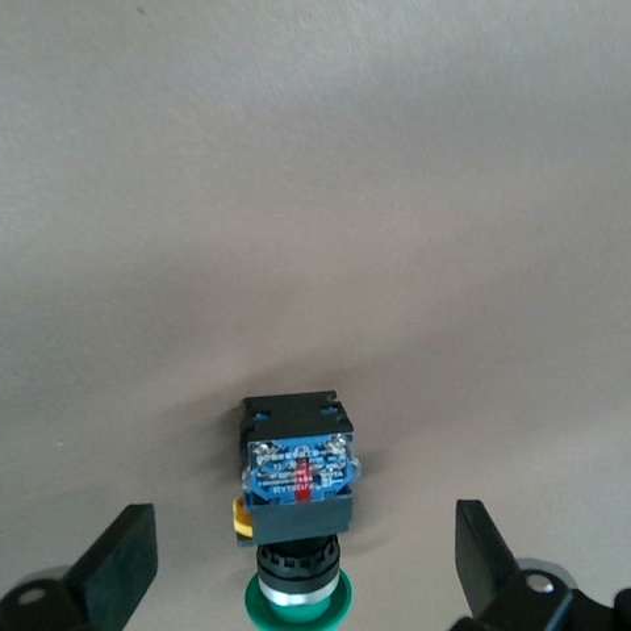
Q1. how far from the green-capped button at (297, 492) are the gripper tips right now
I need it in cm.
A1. Approx. 1.0 centimetres

